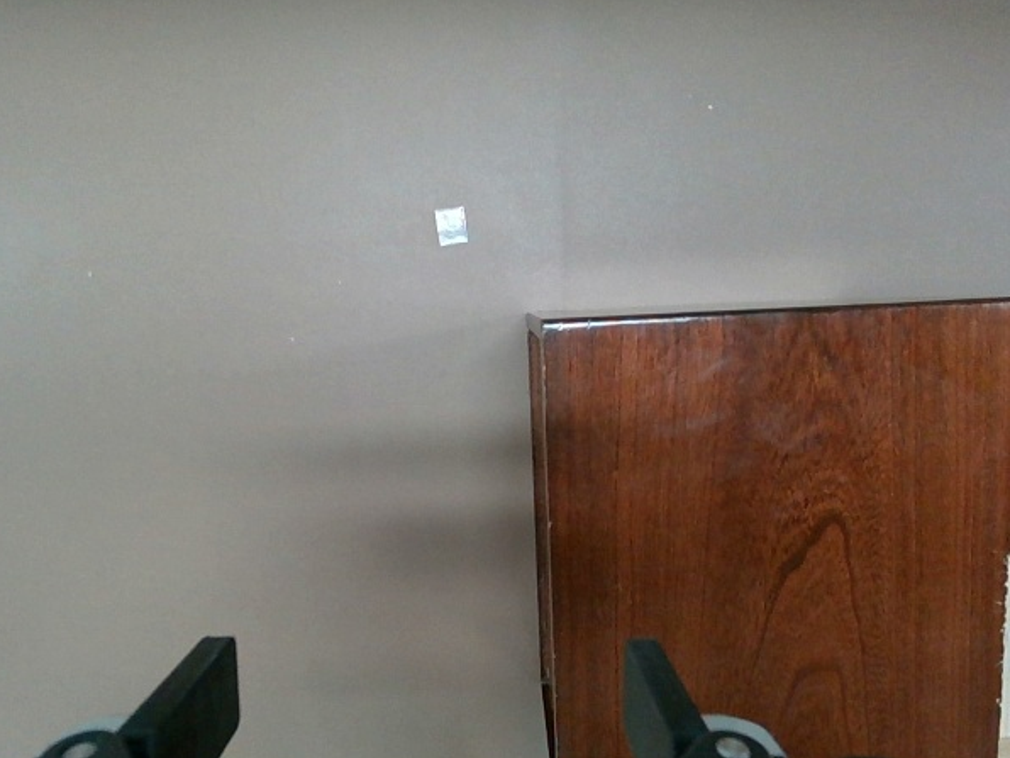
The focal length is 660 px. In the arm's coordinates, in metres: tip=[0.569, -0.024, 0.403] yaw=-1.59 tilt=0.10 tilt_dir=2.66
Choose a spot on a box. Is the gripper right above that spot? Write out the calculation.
Box: pixel (771, 551)
Spot straight below the gripper: (482, 394)
Offset right in the picture ≈ 0.166 m
Offset up in the picture ≈ -0.057 m
Picture right, in the arm's axes = (cos(yaw), sin(yaw)) = (cos(-1.59), sin(-1.59)) = (-0.019, -1.000)
Picture up, in the arm's axes = (-sin(yaw), cos(yaw)) = (1.000, -0.019)
Move = offset right × picture right + offset up × picture up = 0.166 × (-0.019, -1.000) + (-0.057) × (1.000, -0.019) = (-0.060, -0.165) m
Goal = tip + move = (0.569, -0.024) + (-0.060, -0.165) = (0.509, -0.189) m
Distance to move = √((-0.060)² + (-0.165)²) = 0.176 m
Lined up (within 0.02 m)? 0.176 ≥ 0.02, so no
